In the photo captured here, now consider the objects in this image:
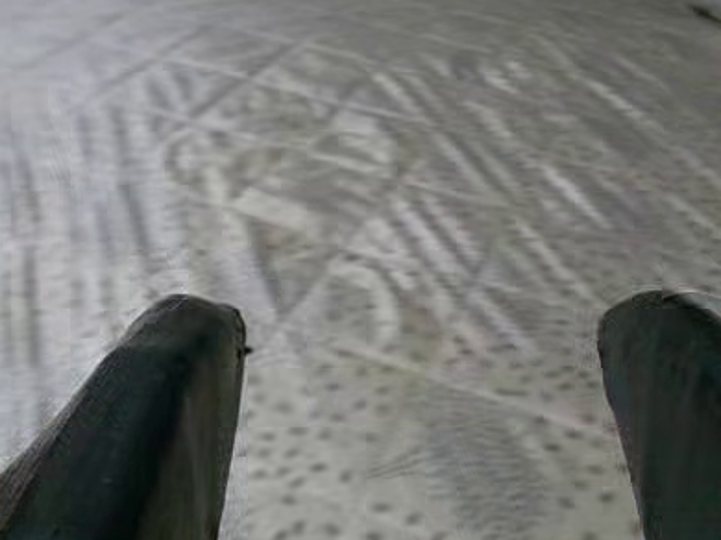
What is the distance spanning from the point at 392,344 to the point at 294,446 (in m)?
0.096

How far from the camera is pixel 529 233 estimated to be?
56.2 centimetres

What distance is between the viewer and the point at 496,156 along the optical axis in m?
0.642

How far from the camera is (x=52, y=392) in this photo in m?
0.423

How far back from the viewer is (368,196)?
585 millimetres

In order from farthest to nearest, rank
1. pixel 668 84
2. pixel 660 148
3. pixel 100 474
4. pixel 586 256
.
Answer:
pixel 668 84, pixel 660 148, pixel 586 256, pixel 100 474

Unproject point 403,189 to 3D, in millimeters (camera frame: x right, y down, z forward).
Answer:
(35, -63, 597)

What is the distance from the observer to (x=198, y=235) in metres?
0.536

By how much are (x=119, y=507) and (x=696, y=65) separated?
2.919ft

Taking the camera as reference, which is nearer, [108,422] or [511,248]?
[108,422]

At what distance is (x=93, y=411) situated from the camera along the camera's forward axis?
6.9 cm

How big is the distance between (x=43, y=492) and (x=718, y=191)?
658mm

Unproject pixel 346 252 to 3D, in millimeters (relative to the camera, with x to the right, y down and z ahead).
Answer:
(-9, -12, 532)

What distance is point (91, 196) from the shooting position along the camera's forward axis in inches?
22.20

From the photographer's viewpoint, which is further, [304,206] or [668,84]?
[668,84]

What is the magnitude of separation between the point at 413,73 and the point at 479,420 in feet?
1.419

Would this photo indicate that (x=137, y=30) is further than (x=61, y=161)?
Yes

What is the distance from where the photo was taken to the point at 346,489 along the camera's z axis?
386mm

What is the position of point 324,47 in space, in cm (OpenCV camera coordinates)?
(-3.7, -23.0, 78.3)

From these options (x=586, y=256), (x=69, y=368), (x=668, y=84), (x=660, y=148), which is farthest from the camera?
(x=668, y=84)

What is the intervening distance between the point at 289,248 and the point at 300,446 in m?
0.169

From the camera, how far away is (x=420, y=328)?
0.479 metres

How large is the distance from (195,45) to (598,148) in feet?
1.343
